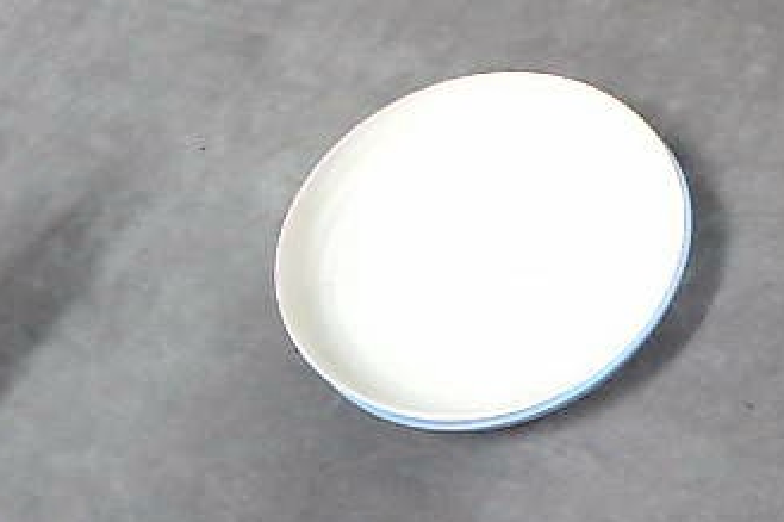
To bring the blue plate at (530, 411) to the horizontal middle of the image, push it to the left.
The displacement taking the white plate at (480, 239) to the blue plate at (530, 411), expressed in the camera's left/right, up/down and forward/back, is 2.2 cm to the right, 8.1 cm down and 7.9 cm back.
